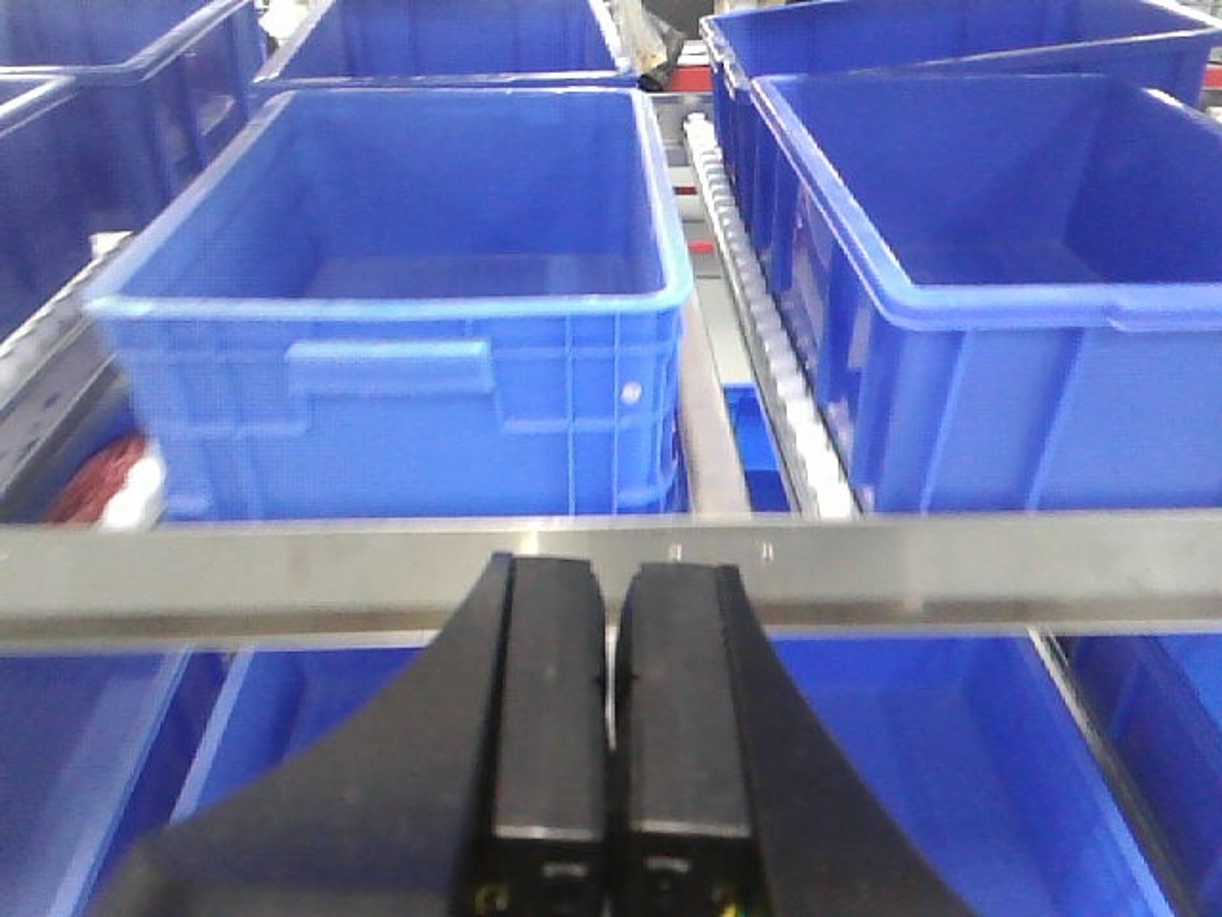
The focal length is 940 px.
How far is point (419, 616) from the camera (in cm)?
56.1
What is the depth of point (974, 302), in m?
0.489
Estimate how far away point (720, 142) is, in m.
1.082
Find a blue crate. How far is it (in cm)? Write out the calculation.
Pixel: (447, 342)
Endpoints: (90, 307), (684, 298)
Apparent span = √((684 - 90)² + (307 - 298)²) = 594 px
True span ≈ 30.9 cm
Distance from the camera = focal length · true span / apparent span = 940 · 30.9 / 594 = 48.9 cm
